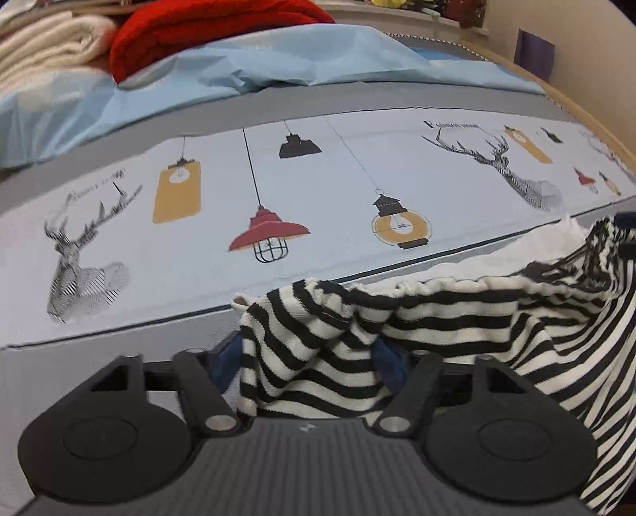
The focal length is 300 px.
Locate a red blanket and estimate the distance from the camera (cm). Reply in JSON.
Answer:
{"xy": [206, 27], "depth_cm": 46.7}

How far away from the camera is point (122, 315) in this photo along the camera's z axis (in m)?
0.235

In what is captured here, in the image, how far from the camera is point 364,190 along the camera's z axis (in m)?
0.333

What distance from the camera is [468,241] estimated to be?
0.938 ft

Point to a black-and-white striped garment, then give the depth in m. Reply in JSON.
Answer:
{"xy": [437, 301], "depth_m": 0.153}

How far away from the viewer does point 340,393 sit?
0.150m

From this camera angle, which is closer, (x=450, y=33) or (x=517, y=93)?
(x=517, y=93)

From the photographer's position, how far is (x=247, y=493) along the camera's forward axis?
0.040 metres

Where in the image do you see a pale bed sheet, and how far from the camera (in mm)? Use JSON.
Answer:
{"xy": [318, 190], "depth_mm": 333}

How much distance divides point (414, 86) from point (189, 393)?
0.709 meters

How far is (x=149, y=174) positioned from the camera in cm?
36.7

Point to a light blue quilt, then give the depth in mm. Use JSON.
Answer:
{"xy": [278, 59], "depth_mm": 526}

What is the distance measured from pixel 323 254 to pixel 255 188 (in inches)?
4.95

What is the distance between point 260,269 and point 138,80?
0.612 m

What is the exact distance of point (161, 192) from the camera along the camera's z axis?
1.113 ft

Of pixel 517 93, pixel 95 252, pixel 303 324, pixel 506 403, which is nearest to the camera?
pixel 506 403

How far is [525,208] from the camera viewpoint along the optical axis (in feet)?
1.044

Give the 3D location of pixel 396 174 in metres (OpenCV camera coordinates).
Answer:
(0.108, -0.115, 0.352)

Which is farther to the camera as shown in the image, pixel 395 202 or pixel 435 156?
pixel 435 156

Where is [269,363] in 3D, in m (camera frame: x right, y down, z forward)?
(-0.021, 0.050, 0.145)

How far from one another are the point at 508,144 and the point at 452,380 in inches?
20.95
